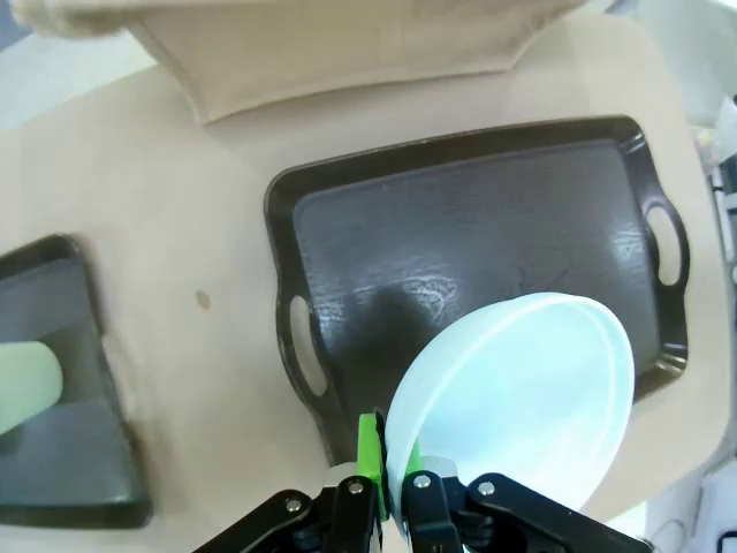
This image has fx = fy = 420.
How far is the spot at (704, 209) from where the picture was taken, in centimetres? 41.4 centimetres
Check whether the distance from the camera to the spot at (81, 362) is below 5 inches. no
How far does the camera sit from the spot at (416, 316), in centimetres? 34.7 centimetres
